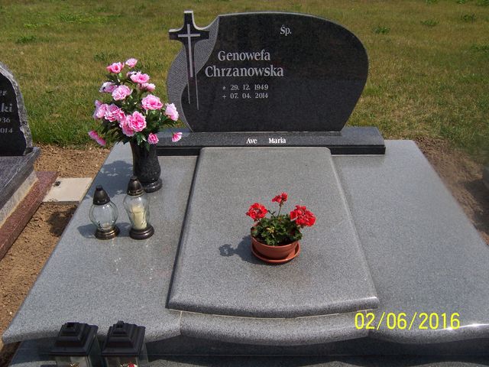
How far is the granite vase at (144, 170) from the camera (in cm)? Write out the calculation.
Edges: (143, 146), (148, 193)
Actual size ≈ 21.4 cm
Size in the image = sqrt((148 - 143)^2 + (193 - 146)^2) = 47 px
Focal length ≈ 470 px
Depth = focal length * actual size / size in the image = 470 * 21.4 / 47 = 214.0 cm
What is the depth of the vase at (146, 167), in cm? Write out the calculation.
Edges: (143, 146), (148, 193)
Actual size ≈ 21.3 cm
Size in the image = sqrt((148 - 143)^2 + (193 - 146)^2) = 47 px
Depth = focal length * actual size / size in the image = 470 * 21.3 / 47 = 213.0 cm
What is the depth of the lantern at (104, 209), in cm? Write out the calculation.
Edges: (100, 185), (106, 239)
Actual size ≈ 22.7 cm
Size in the image = sqrt((106 - 100)^2 + (239 - 185)^2) = 54 px
Depth = focal length * actual size / size in the image = 470 * 22.7 / 54 = 197.6 cm
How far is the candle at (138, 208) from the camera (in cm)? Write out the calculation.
Edges: (131, 178), (143, 240)
Actual size ≈ 24.2 cm
Size in the image = sqrt((143 - 131)^2 + (240 - 178)^2) = 63 px
Depth = focal length * actual size / size in the image = 470 * 24.2 / 63 = 180.5 cm
